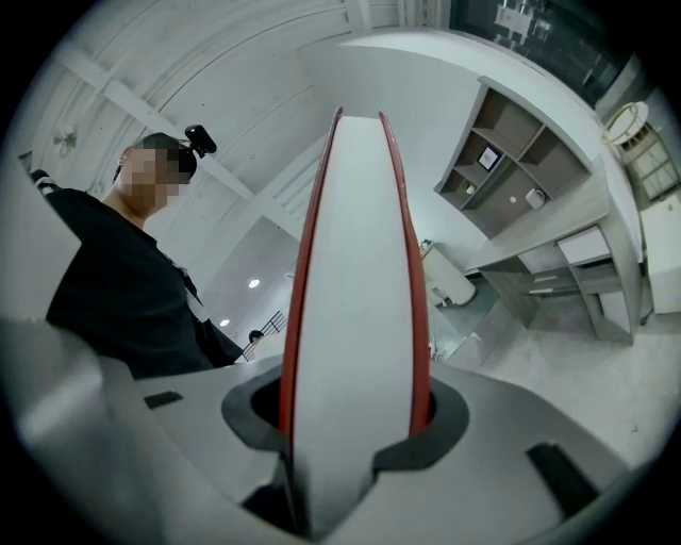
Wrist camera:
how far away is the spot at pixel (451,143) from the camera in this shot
Close to 0.776 metres.
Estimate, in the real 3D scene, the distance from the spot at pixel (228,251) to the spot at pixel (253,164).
approx 1.077 metres
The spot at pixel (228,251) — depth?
Around 1.749 metres.
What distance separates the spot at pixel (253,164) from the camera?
It's roughly 1.429 metres from the lens.
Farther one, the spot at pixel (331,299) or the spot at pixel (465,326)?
the spot at pixel (465,326)
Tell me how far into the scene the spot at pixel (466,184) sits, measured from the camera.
0.874 metres or so.
